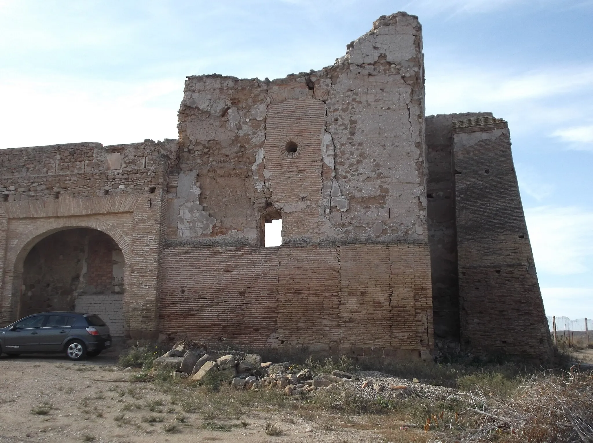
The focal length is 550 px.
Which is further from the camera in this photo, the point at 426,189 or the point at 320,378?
the point at 426,189

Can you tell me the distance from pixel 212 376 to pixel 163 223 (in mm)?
4873

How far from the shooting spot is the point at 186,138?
13312 mm

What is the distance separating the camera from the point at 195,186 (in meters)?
13.0

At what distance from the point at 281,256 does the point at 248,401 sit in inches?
180

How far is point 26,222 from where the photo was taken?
1360 centimetres

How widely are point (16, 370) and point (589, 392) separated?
9393 mm

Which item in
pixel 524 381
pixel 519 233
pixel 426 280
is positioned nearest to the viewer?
pixel 524 381

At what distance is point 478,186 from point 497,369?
5710 millimetres

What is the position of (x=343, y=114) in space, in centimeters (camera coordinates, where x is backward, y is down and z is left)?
(-1245, -243, -106)

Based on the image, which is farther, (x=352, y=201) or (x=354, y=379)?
(x=352, y=201)

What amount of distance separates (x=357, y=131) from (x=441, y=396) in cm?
638

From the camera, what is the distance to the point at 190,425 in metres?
6.72

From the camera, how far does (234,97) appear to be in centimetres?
1307

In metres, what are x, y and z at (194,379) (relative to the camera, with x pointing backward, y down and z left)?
(-9.05, 2.61, 1.68)

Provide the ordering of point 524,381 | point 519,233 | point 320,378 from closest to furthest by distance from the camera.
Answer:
point 524,381, point 320,378, point 519,233

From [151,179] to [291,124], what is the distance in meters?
3.55

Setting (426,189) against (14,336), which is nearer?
(14,336)

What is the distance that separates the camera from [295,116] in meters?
12.7

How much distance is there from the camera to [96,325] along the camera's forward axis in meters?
11.7

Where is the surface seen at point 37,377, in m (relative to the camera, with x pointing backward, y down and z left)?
(-9.38, 2.66, 4.43)

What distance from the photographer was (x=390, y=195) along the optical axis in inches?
468

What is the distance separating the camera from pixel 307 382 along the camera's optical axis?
351 inches
